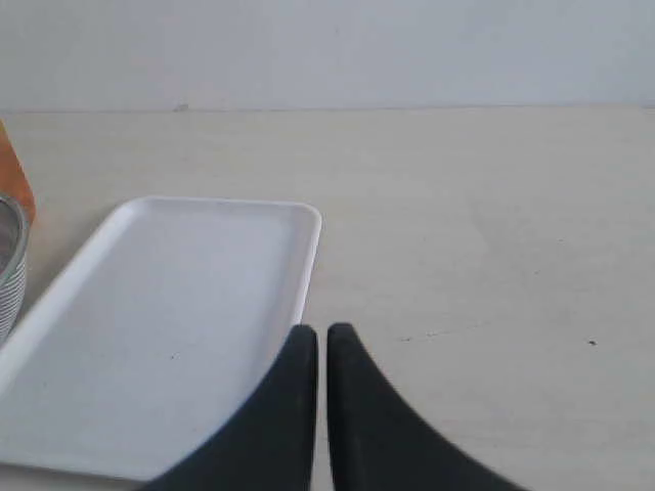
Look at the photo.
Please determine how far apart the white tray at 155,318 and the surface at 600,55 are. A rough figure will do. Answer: They're about 59 cm apart.
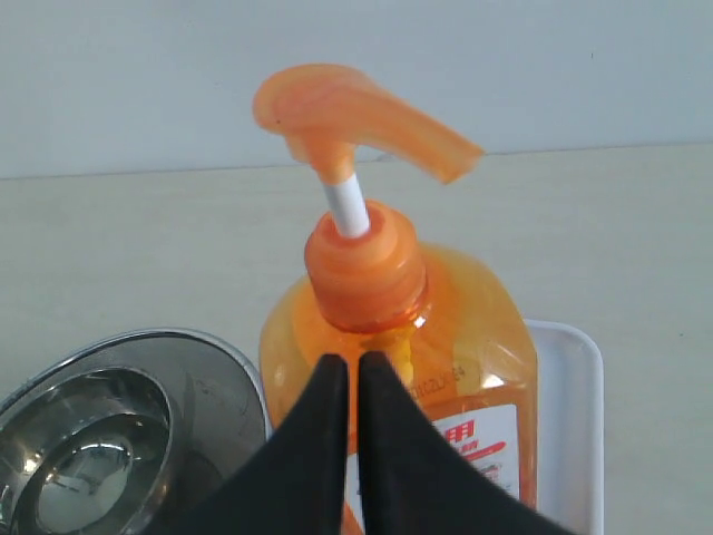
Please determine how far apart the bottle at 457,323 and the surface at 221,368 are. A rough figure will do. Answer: They're about 25 cm apart.
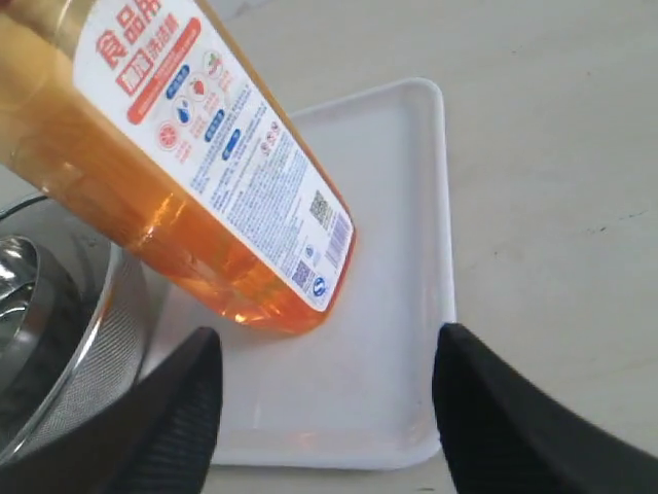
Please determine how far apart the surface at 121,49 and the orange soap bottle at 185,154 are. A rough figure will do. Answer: They're about 4 cm apart.
